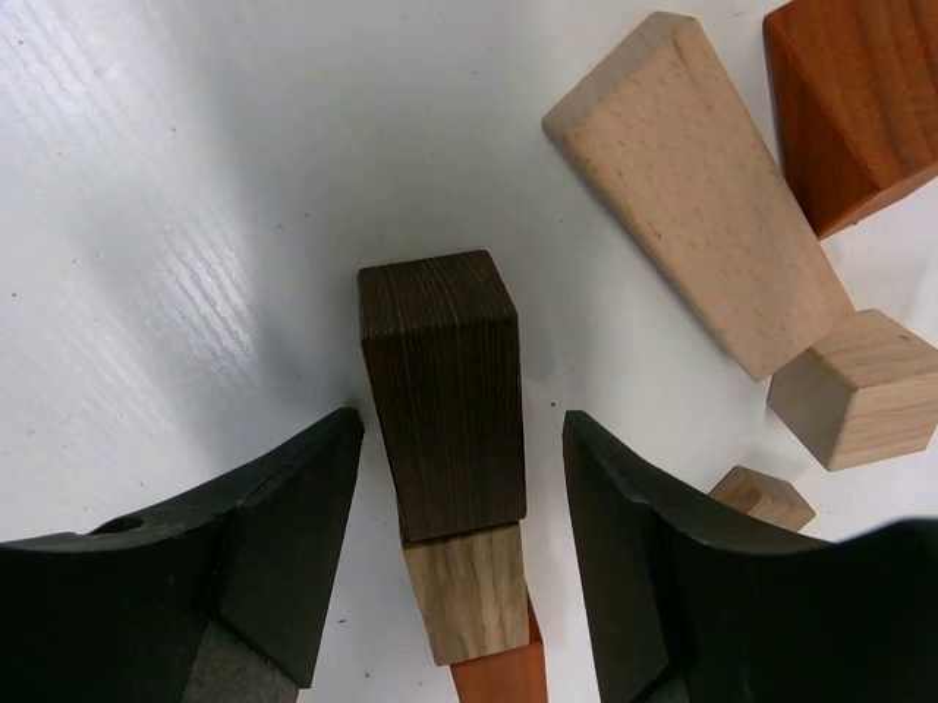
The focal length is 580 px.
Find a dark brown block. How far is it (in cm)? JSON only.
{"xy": [437, 315], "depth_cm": 10.7}
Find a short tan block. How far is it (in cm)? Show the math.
Pixel: (466, 577)
Opposite edges: (419, 605), (524, 585)
Apparent span = √((524 − 419)² + (605 − 585)²) = 107 px
Real span ≈ 2.9 cm
Depth = focal length × real span / apparent span = 580 × 2.9 / 107 = 15.7 cm
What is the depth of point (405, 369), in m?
0.11
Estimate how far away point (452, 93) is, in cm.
10.9
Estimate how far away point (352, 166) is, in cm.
11.3
